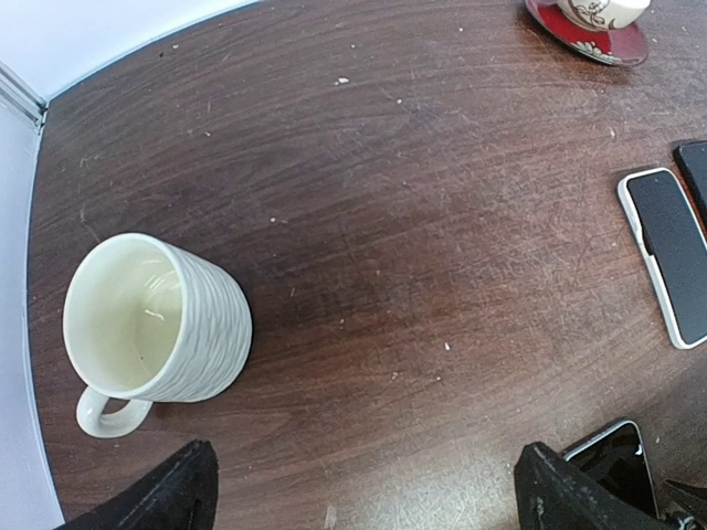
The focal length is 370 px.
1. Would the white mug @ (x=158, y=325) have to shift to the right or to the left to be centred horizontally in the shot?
Right
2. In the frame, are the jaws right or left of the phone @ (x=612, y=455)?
Left
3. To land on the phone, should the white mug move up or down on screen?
Down
